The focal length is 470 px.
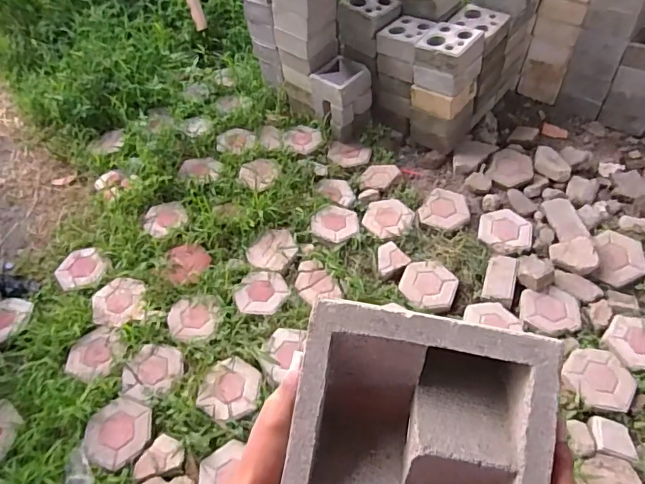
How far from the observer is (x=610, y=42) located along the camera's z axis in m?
1.99

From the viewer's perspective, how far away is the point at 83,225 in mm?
2021

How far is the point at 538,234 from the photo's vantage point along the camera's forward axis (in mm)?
1867

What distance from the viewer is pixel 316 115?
7.441 ft

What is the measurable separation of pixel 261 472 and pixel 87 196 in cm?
205.2

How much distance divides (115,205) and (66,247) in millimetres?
266

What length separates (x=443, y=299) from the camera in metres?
1.71

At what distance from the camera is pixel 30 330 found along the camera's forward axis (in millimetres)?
1611

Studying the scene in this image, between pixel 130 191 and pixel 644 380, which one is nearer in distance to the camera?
pixel 644 380

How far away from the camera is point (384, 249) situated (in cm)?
187.8

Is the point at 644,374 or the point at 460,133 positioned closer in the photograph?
the point at 644,374

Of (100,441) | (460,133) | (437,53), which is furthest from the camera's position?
(460,133)

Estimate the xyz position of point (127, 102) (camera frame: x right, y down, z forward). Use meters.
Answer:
(-1.004, -0.718, 2.369)

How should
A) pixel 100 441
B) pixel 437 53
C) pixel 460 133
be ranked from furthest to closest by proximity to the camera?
pixel 460 133
pixel 437 53
pixel 100 441

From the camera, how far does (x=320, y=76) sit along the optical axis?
83.67 inches

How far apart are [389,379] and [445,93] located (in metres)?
1.76

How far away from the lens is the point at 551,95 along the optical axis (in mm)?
2294

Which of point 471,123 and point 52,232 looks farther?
point 471,123

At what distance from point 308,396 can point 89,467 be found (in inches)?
51.48

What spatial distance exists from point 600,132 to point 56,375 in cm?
246.8

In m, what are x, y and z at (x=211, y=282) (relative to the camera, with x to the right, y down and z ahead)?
(-0.419, 0.152, 1.755)

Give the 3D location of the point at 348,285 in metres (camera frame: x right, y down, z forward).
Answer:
(0.099, 0.162, 1.771)

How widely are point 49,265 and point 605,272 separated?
2.19 metres
